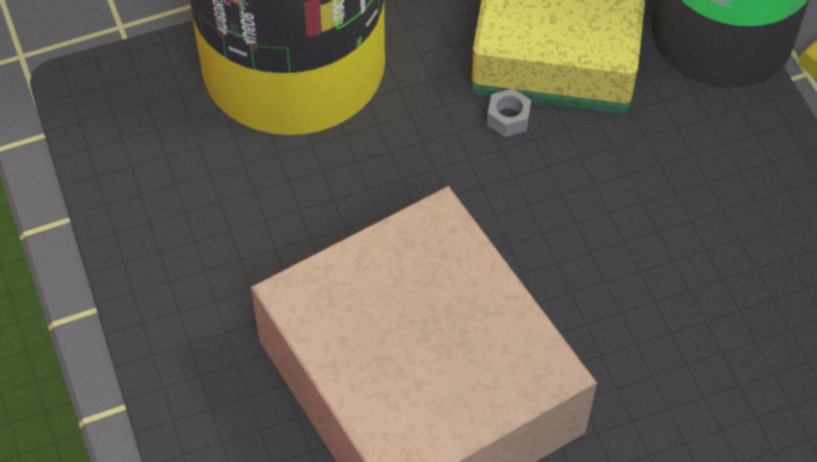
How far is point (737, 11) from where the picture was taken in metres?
0.61

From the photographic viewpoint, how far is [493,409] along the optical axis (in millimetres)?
528

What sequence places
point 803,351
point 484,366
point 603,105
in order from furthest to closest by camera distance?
1. point 603,105
2. point 803,351
3. point 484,366

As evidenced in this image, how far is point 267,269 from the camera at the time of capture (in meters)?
0.61

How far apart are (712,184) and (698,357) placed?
0.08 m

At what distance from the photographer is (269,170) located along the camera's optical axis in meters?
0.63

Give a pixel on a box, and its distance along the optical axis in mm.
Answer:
[422,346], 541 mm

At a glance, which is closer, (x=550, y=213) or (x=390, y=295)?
(x=390, y=295)

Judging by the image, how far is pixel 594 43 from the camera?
0.63 m

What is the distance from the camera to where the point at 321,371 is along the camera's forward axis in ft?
1.76

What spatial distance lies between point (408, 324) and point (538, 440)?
2.36 inches

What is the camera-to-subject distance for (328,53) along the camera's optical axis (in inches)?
23.69

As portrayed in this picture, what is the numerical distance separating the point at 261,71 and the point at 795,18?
212 mm

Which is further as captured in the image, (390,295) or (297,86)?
(297,86)

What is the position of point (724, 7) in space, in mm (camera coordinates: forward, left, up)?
(612, -122, 86)

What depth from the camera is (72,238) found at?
614mm

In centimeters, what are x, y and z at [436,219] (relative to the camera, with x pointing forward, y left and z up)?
(56.8, -1.0, 0.4)
